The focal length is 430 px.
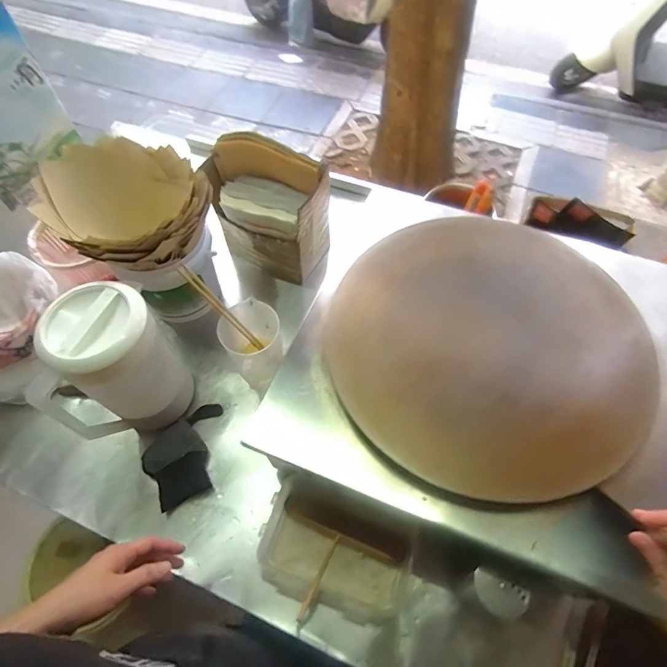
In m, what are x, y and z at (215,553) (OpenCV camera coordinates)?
(-0.169, 0.317, 0.616)

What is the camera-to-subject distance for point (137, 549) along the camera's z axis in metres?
0.469

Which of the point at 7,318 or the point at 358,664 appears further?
the point at 7,318

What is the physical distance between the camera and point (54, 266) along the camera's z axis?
0.778 metres

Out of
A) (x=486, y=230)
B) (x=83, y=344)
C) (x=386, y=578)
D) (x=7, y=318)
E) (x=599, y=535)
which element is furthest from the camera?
(x=7, y=318)

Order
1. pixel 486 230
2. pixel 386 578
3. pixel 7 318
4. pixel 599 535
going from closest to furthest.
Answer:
pixel 599 535
pixel 386 578
pixel 486 230
pixel 7 318

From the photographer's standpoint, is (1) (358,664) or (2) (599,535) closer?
(2) (599,535)

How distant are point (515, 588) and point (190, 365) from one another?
22.85 inches

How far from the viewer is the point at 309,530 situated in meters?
0.623

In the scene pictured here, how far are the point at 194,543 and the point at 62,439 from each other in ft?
0.923

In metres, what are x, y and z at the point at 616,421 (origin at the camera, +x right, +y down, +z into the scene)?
(0.317, 0.099, 0.480)

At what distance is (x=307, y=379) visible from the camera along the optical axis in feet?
1.782

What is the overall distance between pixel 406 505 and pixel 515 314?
0.274m

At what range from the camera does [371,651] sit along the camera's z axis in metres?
0.541

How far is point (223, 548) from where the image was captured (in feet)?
2.039

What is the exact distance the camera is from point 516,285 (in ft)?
1.873

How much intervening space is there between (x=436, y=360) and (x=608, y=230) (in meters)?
0.414

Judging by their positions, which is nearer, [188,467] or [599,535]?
[599,535]

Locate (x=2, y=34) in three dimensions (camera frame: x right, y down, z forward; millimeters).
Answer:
(-960, -866, 1242)

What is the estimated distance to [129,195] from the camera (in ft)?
2.178

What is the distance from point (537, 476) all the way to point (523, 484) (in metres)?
0.017

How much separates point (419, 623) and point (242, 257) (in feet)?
2.327

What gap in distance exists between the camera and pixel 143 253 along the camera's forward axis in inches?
23.59
